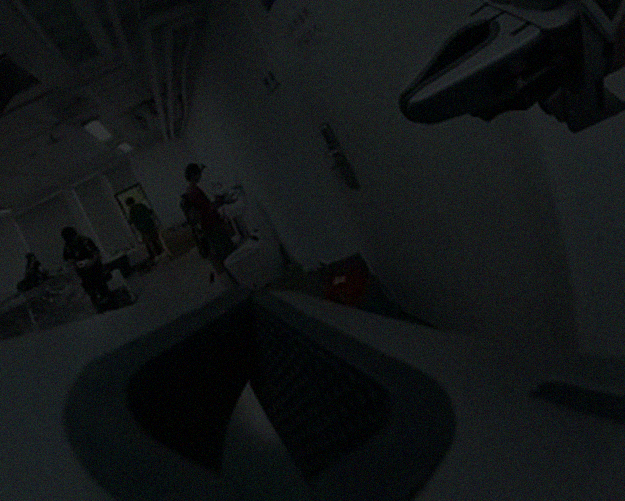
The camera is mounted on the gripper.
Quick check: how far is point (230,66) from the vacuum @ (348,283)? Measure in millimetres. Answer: 1661
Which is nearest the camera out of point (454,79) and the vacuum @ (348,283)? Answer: point (454,79)
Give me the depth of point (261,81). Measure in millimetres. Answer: 1686
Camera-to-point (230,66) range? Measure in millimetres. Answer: 1960
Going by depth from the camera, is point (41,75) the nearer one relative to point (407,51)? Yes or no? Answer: No.
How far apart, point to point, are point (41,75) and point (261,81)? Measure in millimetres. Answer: 1589
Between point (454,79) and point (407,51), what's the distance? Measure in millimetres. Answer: 783
